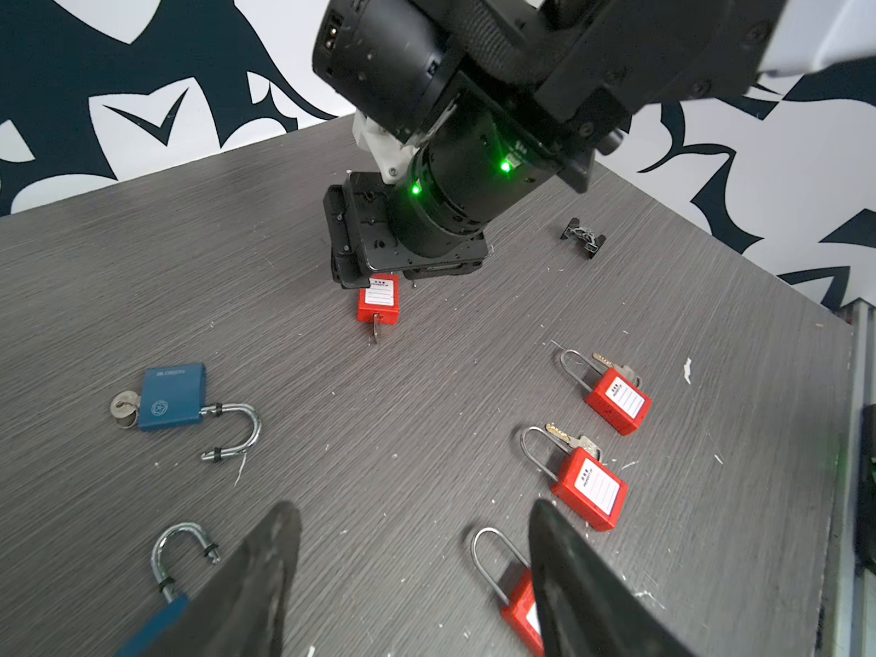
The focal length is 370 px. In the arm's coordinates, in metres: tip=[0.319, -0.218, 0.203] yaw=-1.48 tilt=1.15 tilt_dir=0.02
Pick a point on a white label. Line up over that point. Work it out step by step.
White label: pixel (594, 482)
Where the gripper would land: (360, 592)
Error right in the picture ≈ 0.179 m
Error up in the picture ≈ 0.065 m
Picture right, in the arm's axes = (cos(yaw), sin(yaw)) = (cos(-1.48), sin(-1.48)) = (0.091, -0.996)
Picture up, in the arm's axes = (-sin(yaw), cos(yaw)) = (0.996, 0.091)
Move = error right × picture right + error up × picture up = 0.179 × (0.091, -0.996) + 0.065 × (0.996, 0.091) = (0.081, -0.172) m
Goal = tip + move = (0.319, -0.218) + (0.081, -0.172) = (0.400, -0.390) m
Length of the move = √(0.081² + (-0.172)²) = 0.190 m
Lined up already (within 0.02 m)? 0.190 ≥ 0.02, so no
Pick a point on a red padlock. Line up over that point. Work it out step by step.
Red padlock: pixel (616, 398)
Where the gripper would land: (360, 592)
Error right in the picture ≈ 0.225 m
Error up in the picture ≈ 0.136 m
Picture right, in the arm's axes = (cos(yaw), sin(yaw)) = (cos(-1.48), sin(-1.48)) = (0.091, -0.996)
Picture up, in the arm's axes = (-sin(yaw), cos(yaw)) = (0.996, 0.091)
Move = error right × picture right + error up × picture up = 0.225 × (0.091, -0.996) + 0.136 × (0.996, 0.091) = (0.156, -0.212) m
Goal = tip + move = (0.319, -0.218) + (0.156, -0.212) = (0.475, -0.430) m
Length of the move = √(0.156² + (-0.212)²) = 0.263 m
Lined up already (within 0.02 m)? 0.263 ≥ 0.02, so no
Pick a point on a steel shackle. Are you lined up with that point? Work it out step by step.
Steel shackle: pixel (193, 528)
Where the gripper would land: (360, 592)
Error right in the picture ≈ -0.112 m
Error up in the picture ≈ 0.031 m
Picture right, in the arm's axes = (cos(yaw), sin(yaw)) = (cos(-1.48), sin(-1.48)) = (0.091, -0.996)
Picture up, in the arm's axes = (-sin(yaw), cos(yaw)) = (0.996, 0.091)
Move = error right × picture right + error up × picture up = -0.112 × (0.091, -0.996) + 0.031 × (0.996, 0.091) = (0.021, 0.114) m
Goal = tip + move = (0.319, -0.218) + (0.021, 0.114) = (0.340, -0.104) m
Length of the move = √(0.021² + 0.114²) = 0.116 m
Lined up (within 0.02 m)? 0.116 ≥ 0.02, so no
